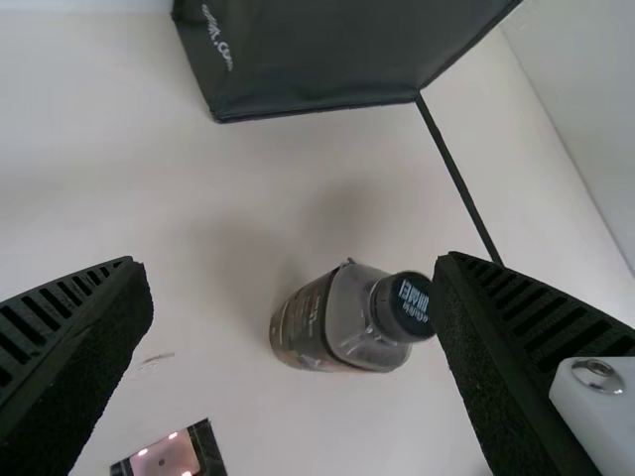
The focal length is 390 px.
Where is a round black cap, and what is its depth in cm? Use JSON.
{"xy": [400, 299], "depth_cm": 20.3}
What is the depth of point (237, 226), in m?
0.354
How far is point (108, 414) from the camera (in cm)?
26.8
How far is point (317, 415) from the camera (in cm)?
33.3
